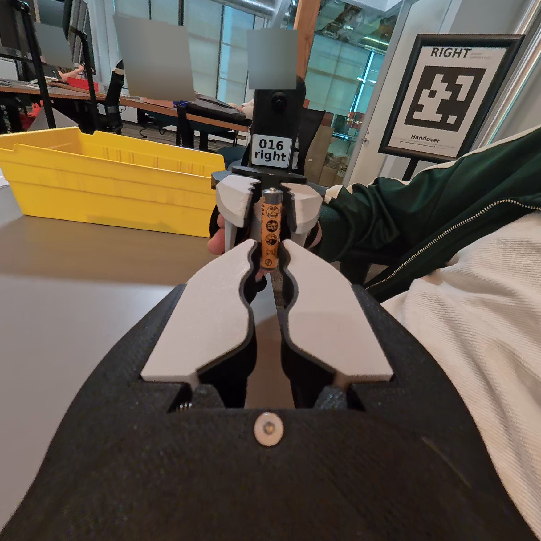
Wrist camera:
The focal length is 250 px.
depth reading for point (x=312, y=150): 4.077 m
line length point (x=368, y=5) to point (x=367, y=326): 4.804 m
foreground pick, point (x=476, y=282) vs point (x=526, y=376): Point (x=526, y=376)
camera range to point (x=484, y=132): 2.215 m
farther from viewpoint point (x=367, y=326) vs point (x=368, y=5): Point (x=368, y=5)
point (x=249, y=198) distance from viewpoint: 0.143 m
